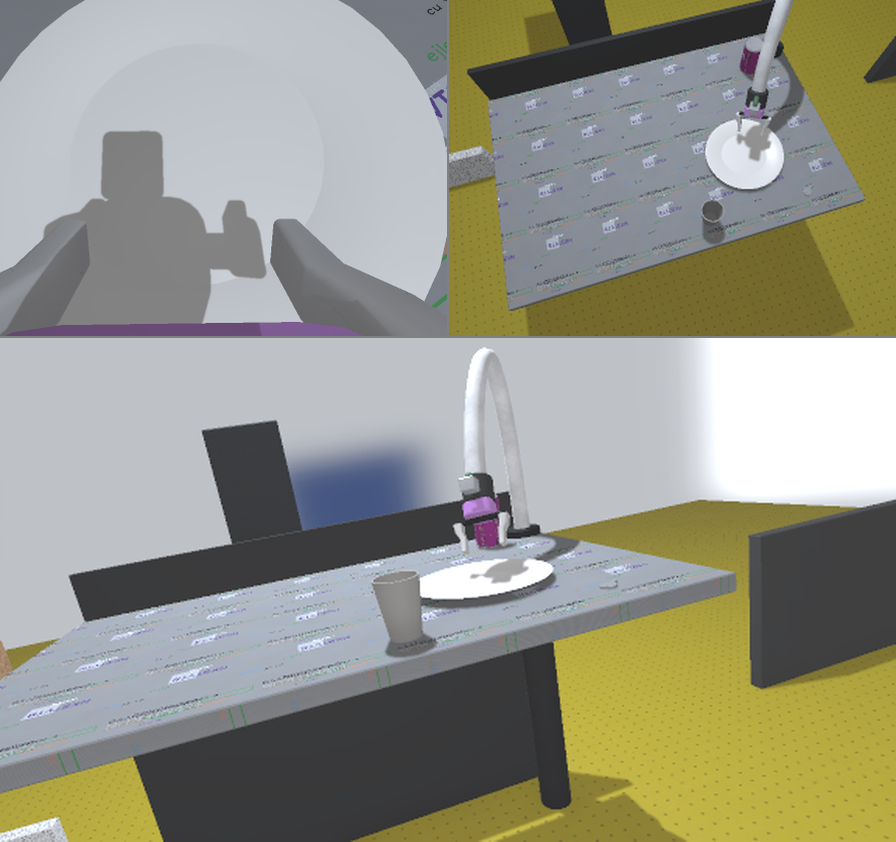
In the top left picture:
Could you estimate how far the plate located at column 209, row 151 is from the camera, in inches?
6.4 in.

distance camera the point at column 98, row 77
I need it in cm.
Depth: 17.5 cm.

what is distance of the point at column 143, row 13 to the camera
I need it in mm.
The depth is 183 mm.

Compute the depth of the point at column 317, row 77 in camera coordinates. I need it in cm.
Roughly 17.5 cm.

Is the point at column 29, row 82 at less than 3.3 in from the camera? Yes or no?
No

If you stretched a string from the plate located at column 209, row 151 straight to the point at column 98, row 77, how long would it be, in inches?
~3.4 in

